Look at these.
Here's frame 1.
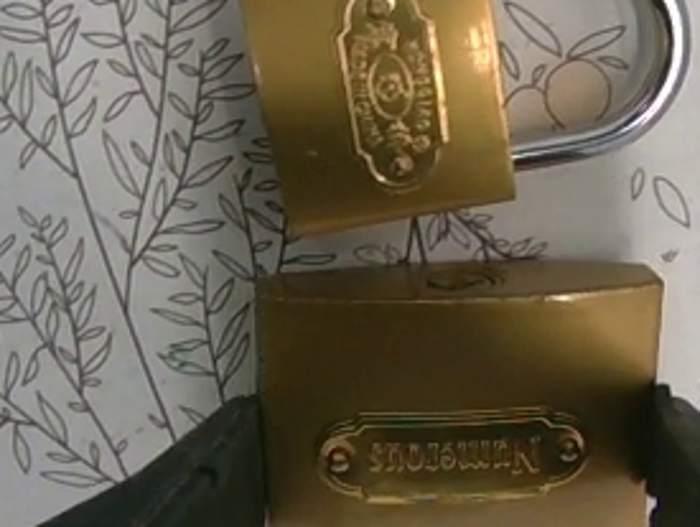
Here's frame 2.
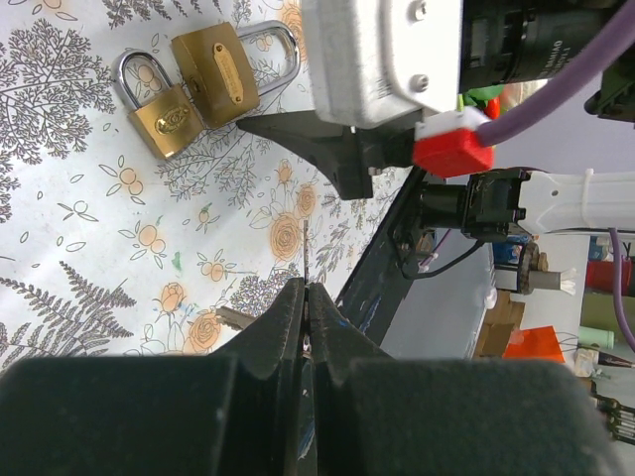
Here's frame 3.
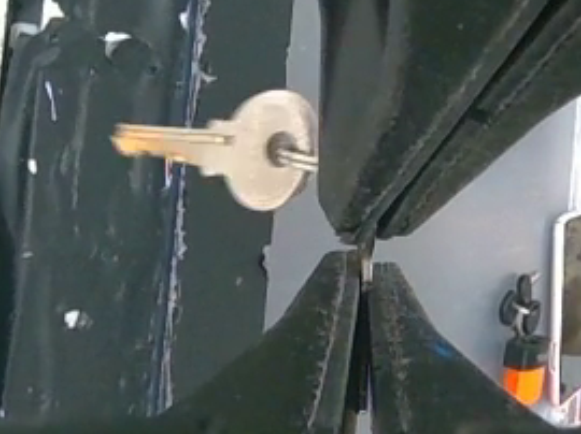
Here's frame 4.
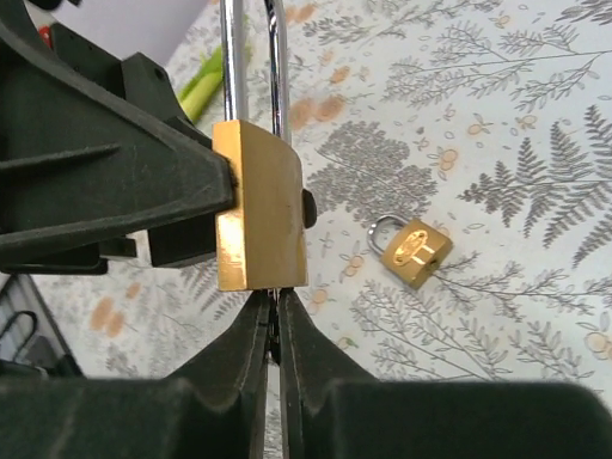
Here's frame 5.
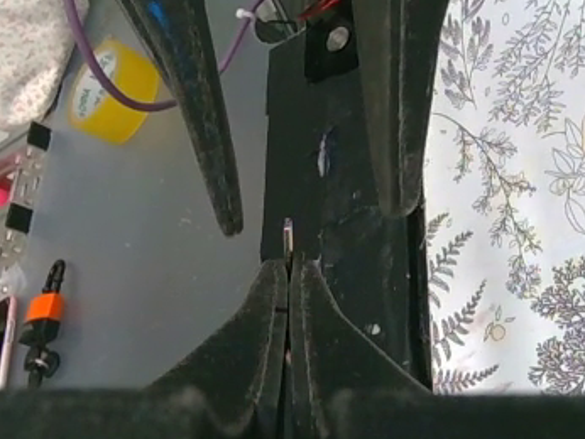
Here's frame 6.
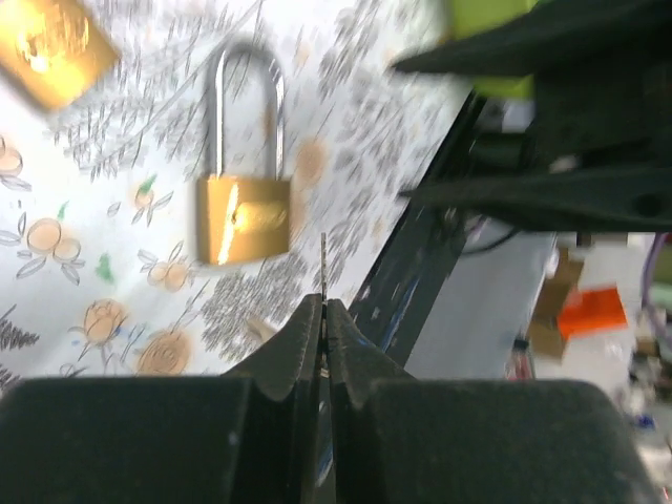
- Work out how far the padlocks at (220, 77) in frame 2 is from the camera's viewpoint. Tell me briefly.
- Looks like 247mm.
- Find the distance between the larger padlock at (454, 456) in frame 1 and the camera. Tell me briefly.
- Estimated at 136mm.
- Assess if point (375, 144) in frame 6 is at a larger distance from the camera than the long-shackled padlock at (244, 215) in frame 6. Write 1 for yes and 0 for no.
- 1
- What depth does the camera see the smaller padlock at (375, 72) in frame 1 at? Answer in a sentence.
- Its depth is about 126mm.
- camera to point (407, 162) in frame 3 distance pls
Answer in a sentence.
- It's 98mm away.
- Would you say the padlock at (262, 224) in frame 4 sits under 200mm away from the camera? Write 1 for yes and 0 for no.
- 1
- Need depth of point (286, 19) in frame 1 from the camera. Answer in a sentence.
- The camera is 125mm from point (286, 19) in frame 1.
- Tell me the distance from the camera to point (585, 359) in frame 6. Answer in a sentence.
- I'd estimate 2087mm.
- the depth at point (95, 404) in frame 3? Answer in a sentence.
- It's about 293mm away.
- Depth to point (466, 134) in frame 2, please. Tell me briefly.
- Approximately 117mm.
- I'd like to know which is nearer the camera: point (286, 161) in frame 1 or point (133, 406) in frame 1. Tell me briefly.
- point (286, 161) in frame 1
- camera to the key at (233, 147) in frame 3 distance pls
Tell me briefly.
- Approximately 147mm.
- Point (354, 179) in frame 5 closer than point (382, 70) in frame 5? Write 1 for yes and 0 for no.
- 0
